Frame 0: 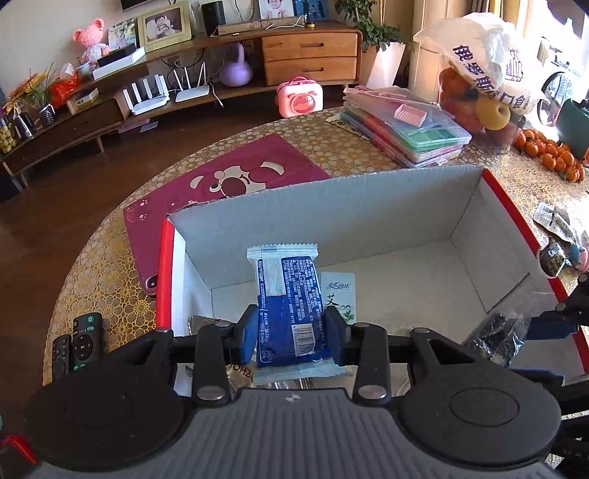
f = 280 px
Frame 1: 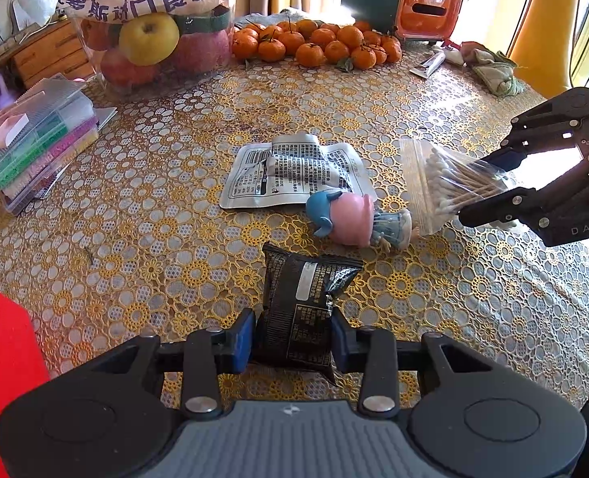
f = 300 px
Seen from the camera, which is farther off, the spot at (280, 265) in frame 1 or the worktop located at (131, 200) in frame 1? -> the worktop located at (131, 200) in frame 1
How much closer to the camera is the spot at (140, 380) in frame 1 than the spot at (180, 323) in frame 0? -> 10 centimeters
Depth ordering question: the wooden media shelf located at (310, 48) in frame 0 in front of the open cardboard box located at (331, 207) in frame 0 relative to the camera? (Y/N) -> N
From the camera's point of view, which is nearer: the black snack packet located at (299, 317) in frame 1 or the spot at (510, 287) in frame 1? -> the black snack packet located at (299, 317) in frame 1
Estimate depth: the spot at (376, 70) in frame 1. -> 36 centimeters
